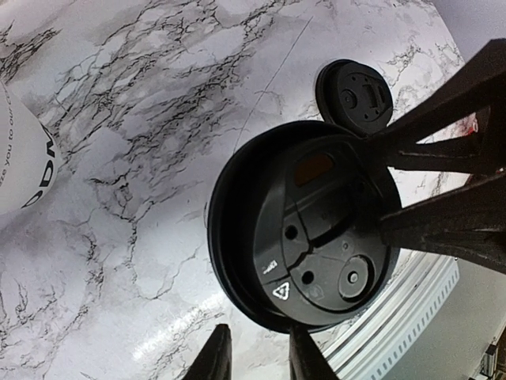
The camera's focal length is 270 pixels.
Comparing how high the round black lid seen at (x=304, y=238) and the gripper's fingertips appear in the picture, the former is higher.
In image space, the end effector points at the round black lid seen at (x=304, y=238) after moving up.
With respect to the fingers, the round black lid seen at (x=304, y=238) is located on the right.
